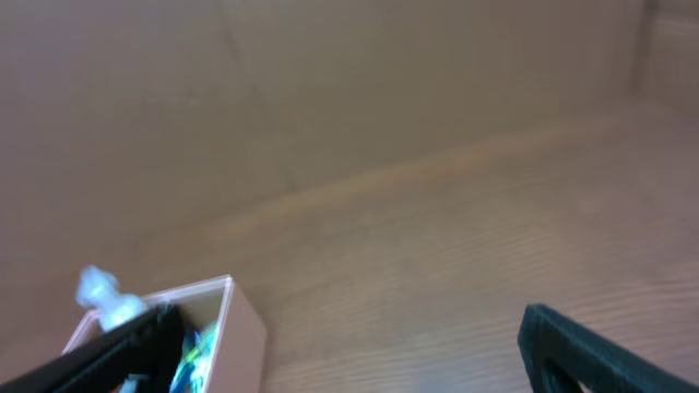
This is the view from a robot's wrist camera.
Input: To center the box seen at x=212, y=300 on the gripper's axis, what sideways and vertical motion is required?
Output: 16.2cm left; 21.9cm down.
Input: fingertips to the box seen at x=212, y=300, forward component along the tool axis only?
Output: 25.9cm.
